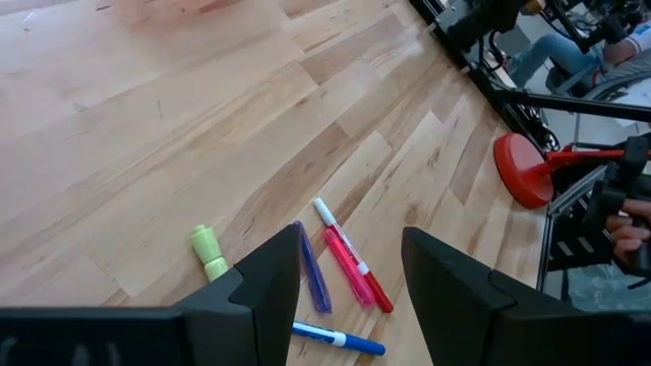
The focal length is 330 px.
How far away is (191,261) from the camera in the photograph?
0.25 meters

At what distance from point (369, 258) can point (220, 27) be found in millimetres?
297

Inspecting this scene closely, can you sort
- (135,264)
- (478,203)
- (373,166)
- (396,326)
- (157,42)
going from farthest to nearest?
(478,203) > (373,166) > (396,326) > (157,42) > (135,264)

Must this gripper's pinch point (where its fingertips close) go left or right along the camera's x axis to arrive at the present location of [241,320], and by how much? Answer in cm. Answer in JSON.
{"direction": "left", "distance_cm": 2.3}

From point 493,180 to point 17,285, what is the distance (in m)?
0.61

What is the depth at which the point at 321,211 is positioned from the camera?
33.5 centimetres

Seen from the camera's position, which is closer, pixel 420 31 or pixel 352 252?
pixel 352 252

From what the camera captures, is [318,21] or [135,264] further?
[318,21]

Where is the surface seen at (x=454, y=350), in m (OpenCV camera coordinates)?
(0.029, 0.037, 0.074)

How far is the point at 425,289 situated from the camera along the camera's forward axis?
0.287 ft

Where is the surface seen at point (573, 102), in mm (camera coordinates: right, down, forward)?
(459, -157, 610)

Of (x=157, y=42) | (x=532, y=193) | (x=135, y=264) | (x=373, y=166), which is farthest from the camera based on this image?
(x=532, y=193)

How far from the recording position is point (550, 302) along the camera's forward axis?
6.2cm

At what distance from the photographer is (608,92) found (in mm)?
2453

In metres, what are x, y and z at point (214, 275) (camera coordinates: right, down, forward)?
(-0.085, 0.067, 0.247)

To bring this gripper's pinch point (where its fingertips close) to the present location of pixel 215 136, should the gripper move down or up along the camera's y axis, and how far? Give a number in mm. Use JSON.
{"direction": "up", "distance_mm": 65}

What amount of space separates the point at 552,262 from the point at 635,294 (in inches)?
73.18

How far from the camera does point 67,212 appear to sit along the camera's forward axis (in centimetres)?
22.1

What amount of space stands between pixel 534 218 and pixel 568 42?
2.57 metres

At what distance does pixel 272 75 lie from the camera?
1.219 feet

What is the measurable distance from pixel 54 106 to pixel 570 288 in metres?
3.02

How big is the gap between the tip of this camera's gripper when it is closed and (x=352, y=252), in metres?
0.23

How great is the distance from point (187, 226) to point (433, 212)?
1.023 ft

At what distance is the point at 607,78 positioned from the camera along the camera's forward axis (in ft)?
7.89

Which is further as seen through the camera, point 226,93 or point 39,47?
point 226,93

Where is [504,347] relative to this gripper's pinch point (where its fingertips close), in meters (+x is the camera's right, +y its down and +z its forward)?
(0.021, 0.009, -0.052)

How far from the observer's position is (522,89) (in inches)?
25.53
